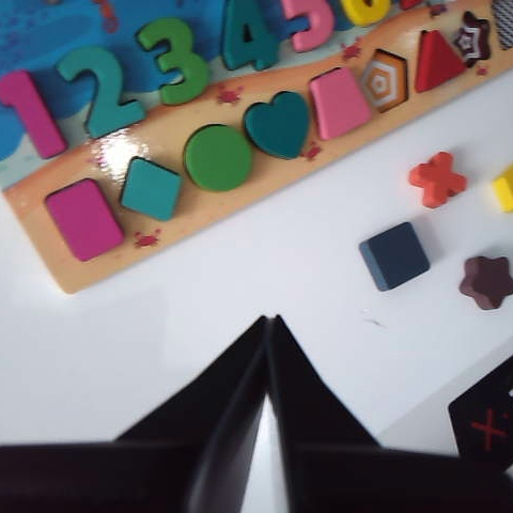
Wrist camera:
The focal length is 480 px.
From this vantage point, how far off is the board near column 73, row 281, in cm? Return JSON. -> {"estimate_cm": 23.4}
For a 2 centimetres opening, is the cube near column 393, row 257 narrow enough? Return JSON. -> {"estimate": false}
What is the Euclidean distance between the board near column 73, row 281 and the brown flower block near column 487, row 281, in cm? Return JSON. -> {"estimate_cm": 23.2}
